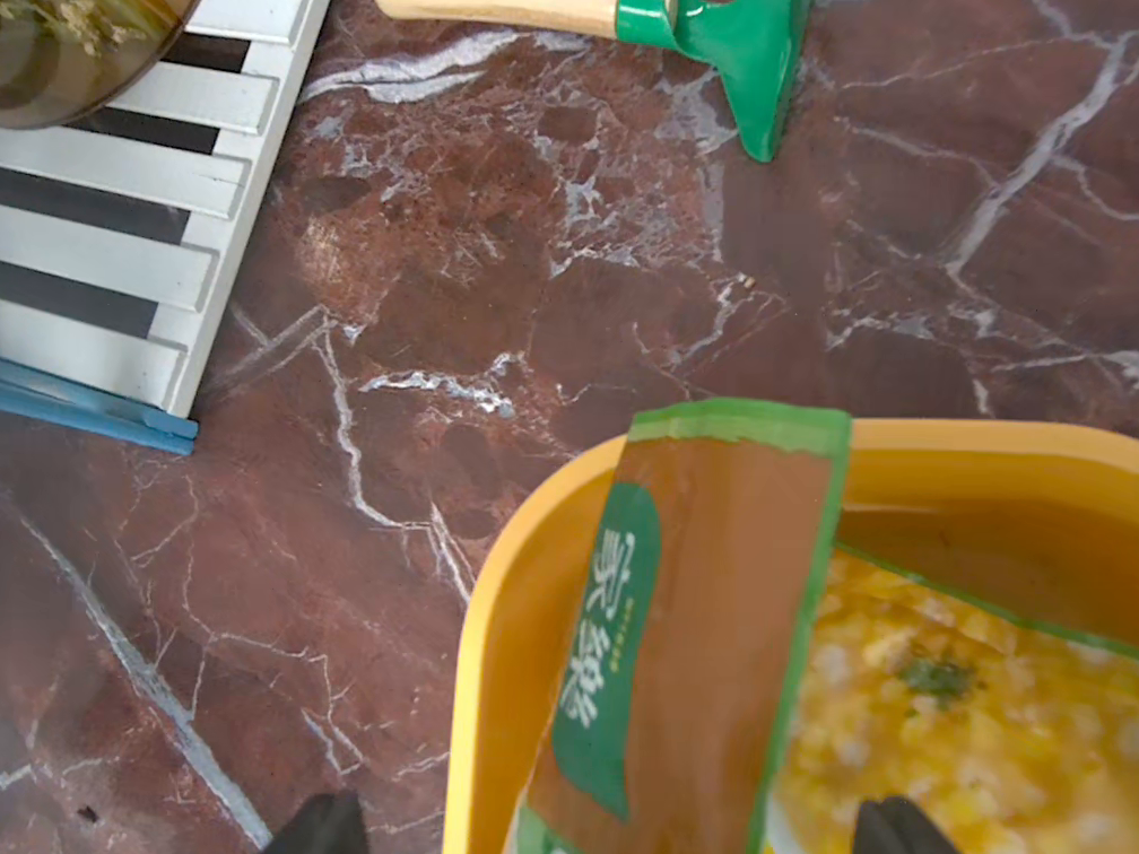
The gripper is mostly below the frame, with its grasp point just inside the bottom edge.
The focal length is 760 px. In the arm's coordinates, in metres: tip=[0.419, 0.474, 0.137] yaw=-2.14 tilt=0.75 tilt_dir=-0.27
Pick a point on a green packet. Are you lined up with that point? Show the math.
Green packet: at (671, 648)
Spot straight below the gripper: (624, 809)
Gap right in the picture ≈ 0.007 m
Gap up in the picture ≈ 0.019 m
Picture right, in the arm's axes = (cos(yaw), sin(yaw)) = (cos(-2.14), sin(-2.14)) = (-0.539, -0.842)
Picture up, in the arm's axes = (-sin(yaw), cos(yaw)) = (0.842, -0.539)
Move = gap right × picture right + gap up × picture up = 0.007 × (-0.539, -0.842) + 0.019 × (0.842, -0.539) = (0.012, -0.016) m
Goal = tip + move = (0.419, 0.474) + (0.012, -0.016) = (0.431, 0.458) m
Distance to move = √(0.012² + (-0.016)²) = 0.02000 m
Lined up (within 0.02 m)? 0.02000 ≥ 0.02, so no
